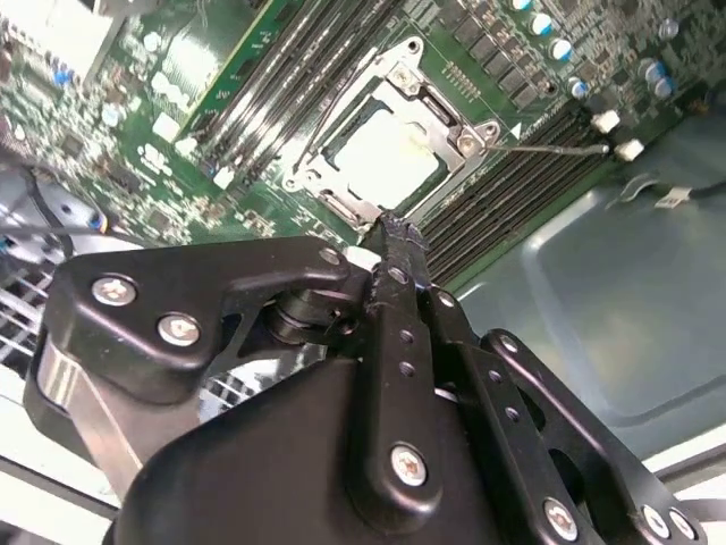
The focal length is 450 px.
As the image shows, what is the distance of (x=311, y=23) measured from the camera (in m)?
0.203

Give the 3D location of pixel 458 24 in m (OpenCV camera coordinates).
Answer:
(0.044, -0.110, 0.201)

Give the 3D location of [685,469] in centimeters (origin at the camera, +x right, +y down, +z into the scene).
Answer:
(9.5, 5.8, 13.0)

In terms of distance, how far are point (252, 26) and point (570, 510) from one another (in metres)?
0.188

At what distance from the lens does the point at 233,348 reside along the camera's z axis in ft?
0.316

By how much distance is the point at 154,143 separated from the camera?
0.242 meters

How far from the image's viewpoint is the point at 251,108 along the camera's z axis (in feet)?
0.737

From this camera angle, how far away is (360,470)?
0.061 m

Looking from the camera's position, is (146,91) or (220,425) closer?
(220,425)

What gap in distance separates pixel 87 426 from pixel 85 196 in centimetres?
24.0

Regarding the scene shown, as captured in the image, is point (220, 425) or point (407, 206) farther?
point (407, 206)

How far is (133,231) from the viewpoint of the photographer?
0.273 metres

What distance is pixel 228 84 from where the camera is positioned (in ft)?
0.668

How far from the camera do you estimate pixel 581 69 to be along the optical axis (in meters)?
0.207

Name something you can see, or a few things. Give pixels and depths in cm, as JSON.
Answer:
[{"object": "cpu", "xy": [385, 159], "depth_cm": 23.1}, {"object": "cover", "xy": [448, 114], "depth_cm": 22.2}]

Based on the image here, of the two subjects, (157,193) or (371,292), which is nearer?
(371,292)

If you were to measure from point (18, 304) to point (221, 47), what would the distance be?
0.195m

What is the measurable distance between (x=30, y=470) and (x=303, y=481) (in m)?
0.304
